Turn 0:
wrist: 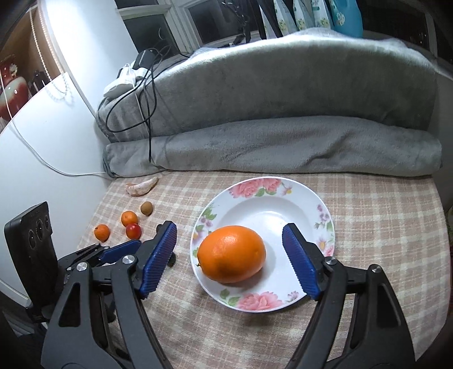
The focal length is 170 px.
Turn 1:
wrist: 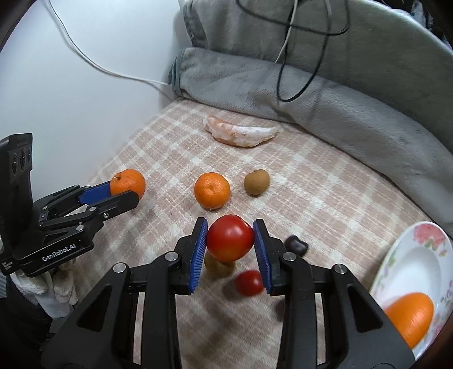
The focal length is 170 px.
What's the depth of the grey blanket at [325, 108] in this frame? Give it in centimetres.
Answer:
17.2 centimeters
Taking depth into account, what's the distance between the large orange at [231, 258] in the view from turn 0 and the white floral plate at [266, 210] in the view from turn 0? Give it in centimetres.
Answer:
10.4 centimeters
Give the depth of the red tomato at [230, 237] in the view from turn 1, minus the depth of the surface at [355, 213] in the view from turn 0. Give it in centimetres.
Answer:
-9.6 centimeters
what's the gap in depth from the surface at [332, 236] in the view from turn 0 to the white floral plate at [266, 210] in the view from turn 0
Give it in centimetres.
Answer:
8.1 centimeters
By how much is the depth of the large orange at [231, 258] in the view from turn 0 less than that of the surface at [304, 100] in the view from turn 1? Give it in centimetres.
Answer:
3.0 centimeters
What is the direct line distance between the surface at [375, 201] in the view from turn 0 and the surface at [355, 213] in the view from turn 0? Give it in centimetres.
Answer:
4.4 centimeters
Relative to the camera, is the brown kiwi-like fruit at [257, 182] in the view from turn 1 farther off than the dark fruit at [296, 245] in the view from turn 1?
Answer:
Yep
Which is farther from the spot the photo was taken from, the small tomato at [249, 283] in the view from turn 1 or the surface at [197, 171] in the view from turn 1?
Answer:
The surface at [197, 171] in the view from turn 1
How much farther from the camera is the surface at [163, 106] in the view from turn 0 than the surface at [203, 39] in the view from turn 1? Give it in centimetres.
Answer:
6.7 centimeters
